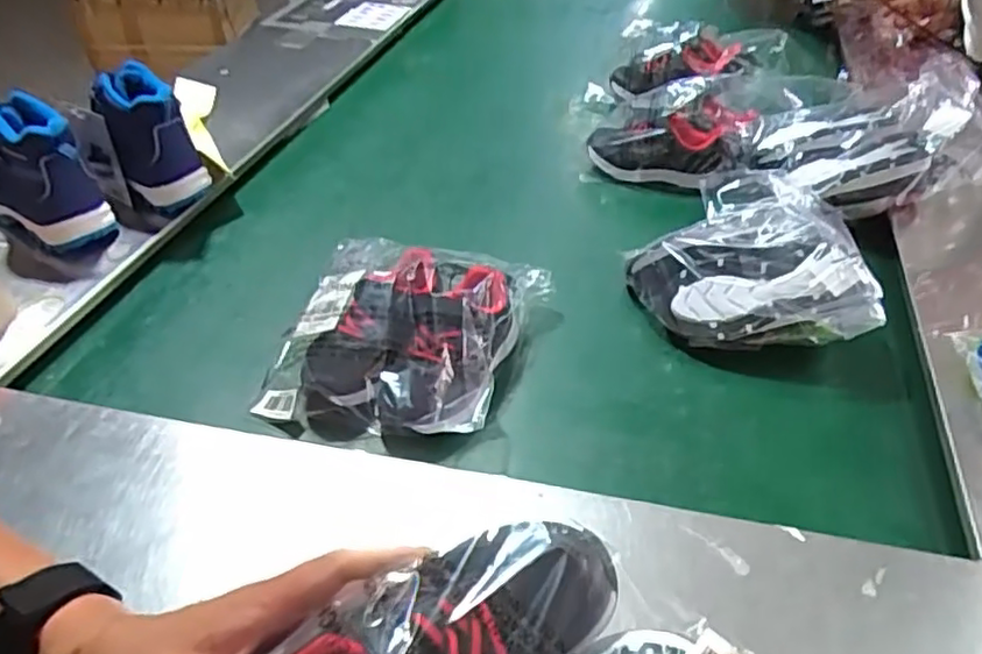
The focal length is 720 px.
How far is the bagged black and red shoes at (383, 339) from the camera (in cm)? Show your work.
Opposite edges: (251, 412), (548, 275)
Actual span across the line of sight ≈ 29.6 cm
Span in pixels = √((548 − 251)² + (412 − 275)²) = 327 px
Distance from the camera = focal length × actual span ÷ span in pixels = 720 × 29.6 ÷ 327 = 65.2 cm
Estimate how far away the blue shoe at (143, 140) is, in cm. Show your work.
Opposite edges: (118, 66), (181, 212)
Actual span across the line of sight ≈ 17.5 cm
Span in pixels = √((181 − 118)² + (212 − 66)²) = 159 px
Distance from the camera = focal length × actual span ÷ span in pixels = 720 × 17.5 ÷ 159 = 79.2 cm
